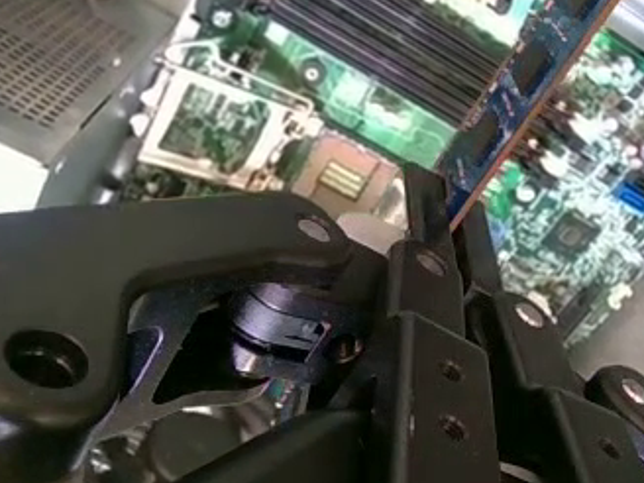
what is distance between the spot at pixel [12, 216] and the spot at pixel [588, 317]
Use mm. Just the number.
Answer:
353
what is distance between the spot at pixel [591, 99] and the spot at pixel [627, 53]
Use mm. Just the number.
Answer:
24
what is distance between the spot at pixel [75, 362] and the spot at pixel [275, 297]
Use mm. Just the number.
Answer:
39
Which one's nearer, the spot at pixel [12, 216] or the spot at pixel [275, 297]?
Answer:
spot at pixel [12, 216]
